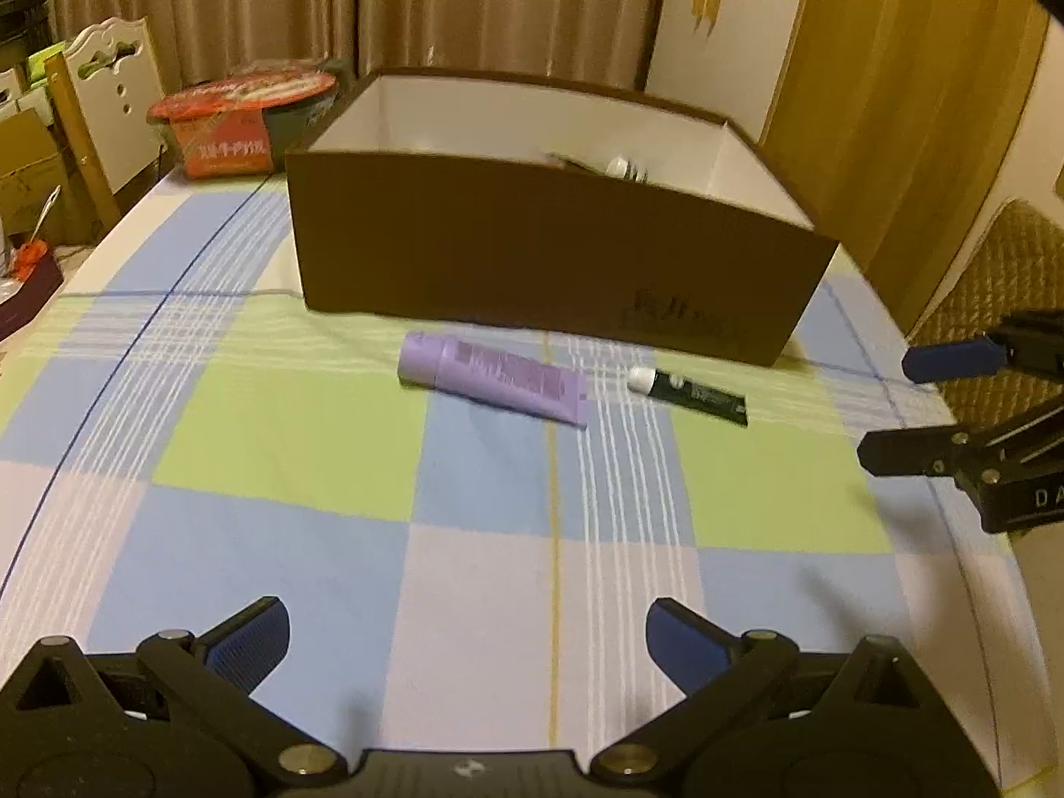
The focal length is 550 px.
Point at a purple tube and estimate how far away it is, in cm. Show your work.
Position in the image: (494, 375)
Opposite edges: (401, 352), (585, 399)
Apparent size = √((585 − 401)² + (399 − 352)²) = 190 px
Real size ≈ 11.0 cm
Depth = focal length × real size / apparent size = 550 × 11.0 / 190 = 31.8 cm
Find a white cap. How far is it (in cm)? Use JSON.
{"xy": [641, 380], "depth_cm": 31.9}
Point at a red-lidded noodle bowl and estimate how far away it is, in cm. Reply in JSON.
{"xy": [247, 133], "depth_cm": 42.6}
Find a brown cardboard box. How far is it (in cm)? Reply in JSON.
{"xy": [553, 259], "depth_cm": 30.8}
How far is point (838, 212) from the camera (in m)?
0.69
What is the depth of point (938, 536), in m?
0.27
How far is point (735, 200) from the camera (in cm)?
40.9
